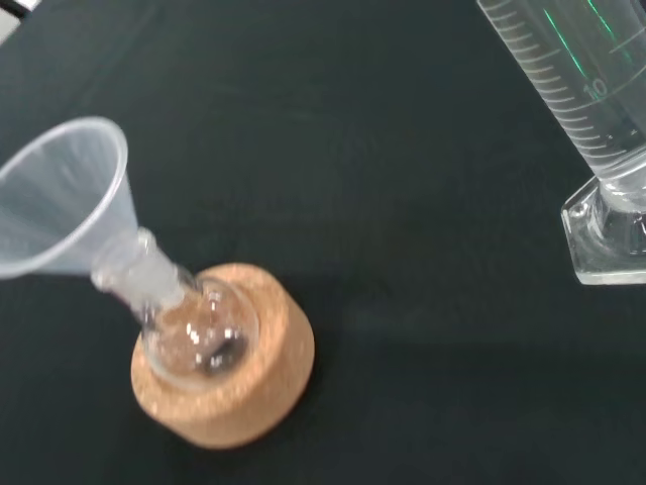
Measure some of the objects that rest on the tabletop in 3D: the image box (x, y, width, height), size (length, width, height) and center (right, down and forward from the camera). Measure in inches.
- cork ring stand: [131, 264, 183, 185]; [3.0, 2.5, 1.3]; [-1.6, 2.1, 11.0] in

